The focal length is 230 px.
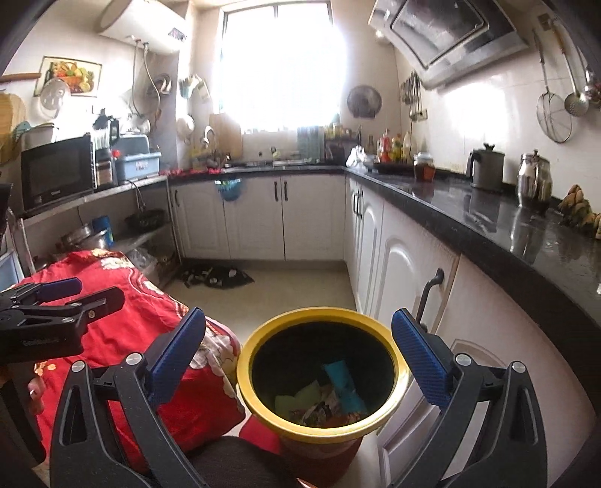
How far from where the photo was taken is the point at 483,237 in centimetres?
16.1

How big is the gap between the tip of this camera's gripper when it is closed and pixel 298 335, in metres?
0.34

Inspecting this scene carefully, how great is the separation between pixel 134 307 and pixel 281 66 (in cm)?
221.1

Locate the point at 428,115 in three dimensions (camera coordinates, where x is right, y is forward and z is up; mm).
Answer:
(860, 1167, 872)

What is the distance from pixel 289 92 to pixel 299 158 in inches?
27.35

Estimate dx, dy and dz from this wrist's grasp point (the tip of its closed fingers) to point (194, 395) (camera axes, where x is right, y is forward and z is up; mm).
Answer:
(-134, 98, -153)

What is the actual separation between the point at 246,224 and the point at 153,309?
1243mm

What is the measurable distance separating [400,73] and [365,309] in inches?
76.83

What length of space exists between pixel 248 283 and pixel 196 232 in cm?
55.9

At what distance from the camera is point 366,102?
1615 millimetres

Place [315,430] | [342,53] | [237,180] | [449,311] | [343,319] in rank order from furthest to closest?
[342,53] > [237,180] > [343,319] > [449,311] > [315,430]

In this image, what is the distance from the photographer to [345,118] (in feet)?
5.62

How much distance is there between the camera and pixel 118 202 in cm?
131.8

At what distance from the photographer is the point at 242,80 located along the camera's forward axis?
1.71 meters

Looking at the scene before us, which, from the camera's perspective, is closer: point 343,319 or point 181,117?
point 343,319

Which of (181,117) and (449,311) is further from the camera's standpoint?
(181,117)

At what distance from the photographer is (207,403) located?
9.16 inches

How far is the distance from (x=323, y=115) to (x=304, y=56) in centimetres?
65.7

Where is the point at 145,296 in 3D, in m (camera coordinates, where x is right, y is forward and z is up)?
(-0.311, 0.385, -0.101)

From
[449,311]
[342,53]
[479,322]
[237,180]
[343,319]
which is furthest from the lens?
[342,53]

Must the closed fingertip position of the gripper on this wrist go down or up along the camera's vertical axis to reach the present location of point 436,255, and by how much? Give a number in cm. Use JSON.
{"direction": "up", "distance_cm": 2.3}

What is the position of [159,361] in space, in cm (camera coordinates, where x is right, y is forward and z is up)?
(-5.1, 6.5, -4.2)

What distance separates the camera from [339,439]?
7.83 inches

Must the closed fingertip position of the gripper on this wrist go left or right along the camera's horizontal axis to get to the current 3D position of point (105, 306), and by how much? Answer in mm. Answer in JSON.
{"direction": "left", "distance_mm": 134}

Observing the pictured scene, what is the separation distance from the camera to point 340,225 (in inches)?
59.09

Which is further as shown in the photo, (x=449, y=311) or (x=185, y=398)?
(x=449, y=311)

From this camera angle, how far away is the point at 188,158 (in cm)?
183.5
